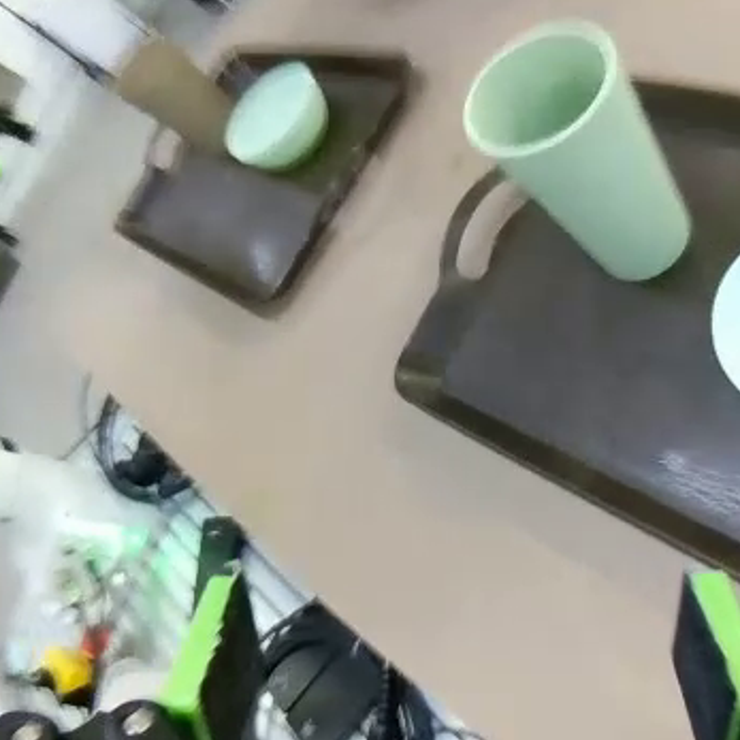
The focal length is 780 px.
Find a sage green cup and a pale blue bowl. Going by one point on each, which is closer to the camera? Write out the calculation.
Sage green cup: at (619, 203), depth ≈ 41.5 cm
Pale blue bowl: at (278, 122), depth ≈ 71.9 cm
Comparison: 41.5 < 71.9
Closer: sage green cup
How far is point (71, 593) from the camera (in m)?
0.855
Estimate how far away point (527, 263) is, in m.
0.550
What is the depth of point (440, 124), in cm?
66.9
